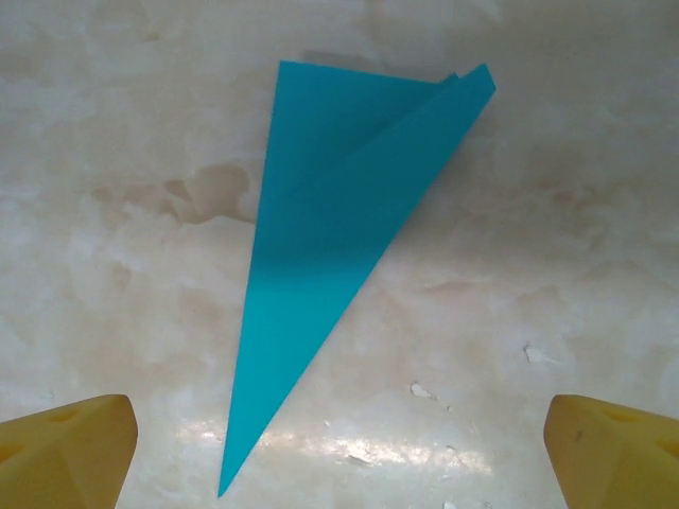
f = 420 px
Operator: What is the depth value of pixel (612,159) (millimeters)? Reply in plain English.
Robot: The range from the camera to pixel (612,159) is 172 millimeters.
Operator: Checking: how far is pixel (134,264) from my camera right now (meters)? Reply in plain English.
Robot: Pixel (134,264) appears at a camera distance of 0.195 meters.
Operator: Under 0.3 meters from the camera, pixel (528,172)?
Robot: Yes
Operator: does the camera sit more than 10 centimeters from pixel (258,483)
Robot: Yes
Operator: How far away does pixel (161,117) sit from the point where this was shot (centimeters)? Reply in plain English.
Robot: Pixel (161,117) sits 19.1 centimeters from the camera.
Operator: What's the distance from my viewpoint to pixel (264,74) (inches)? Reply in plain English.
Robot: From the viewpoint of this photo, pixel (264,74) is 7.3 inches away.
